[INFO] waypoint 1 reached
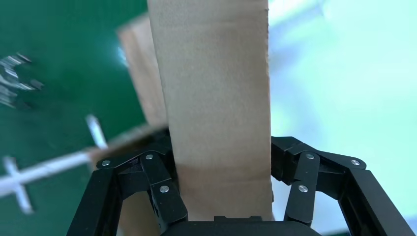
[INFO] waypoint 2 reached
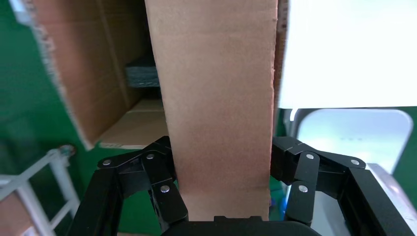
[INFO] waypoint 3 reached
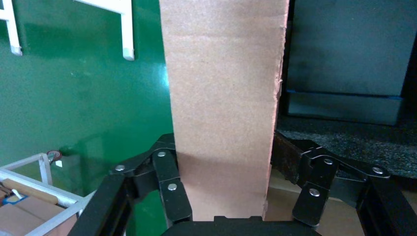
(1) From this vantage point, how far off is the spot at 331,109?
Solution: approximately 364 mm
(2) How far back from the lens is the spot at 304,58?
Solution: approximately 382 mm
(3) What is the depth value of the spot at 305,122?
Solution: approximately 366 mm
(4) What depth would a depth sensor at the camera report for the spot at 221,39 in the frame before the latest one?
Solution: approximately 97 mm
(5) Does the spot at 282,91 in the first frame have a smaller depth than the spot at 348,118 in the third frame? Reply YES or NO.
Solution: NO
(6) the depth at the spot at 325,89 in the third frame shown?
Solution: approximately 378 mm
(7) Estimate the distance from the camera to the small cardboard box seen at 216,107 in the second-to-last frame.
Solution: approximately 108 mm
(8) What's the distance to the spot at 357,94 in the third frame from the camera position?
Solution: approximately 357 mm
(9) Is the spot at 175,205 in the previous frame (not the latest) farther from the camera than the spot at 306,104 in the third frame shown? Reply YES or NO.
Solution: NO
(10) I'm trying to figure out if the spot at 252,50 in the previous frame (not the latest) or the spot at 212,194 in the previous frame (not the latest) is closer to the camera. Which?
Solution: the spot at 252,50 in the previous frame (not the latest)
